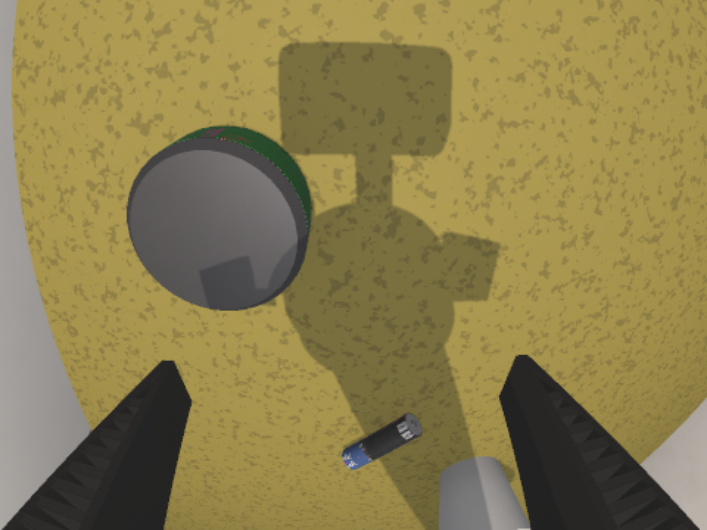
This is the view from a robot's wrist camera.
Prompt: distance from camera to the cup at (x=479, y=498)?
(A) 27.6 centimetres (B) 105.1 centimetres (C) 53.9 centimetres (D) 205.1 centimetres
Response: A

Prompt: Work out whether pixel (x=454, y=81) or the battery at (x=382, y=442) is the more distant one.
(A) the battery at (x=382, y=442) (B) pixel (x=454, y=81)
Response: A

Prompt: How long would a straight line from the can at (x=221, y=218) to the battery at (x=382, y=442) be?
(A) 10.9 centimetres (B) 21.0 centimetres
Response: B

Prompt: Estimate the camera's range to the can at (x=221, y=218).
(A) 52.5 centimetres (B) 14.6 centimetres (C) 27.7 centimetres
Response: B

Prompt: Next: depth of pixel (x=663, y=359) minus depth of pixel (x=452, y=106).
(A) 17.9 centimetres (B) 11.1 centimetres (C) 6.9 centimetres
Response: B

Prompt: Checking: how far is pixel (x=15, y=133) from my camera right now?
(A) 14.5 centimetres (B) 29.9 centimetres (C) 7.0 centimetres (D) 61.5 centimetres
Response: A

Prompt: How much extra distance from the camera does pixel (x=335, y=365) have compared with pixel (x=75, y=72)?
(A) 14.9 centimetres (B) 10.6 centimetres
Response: B

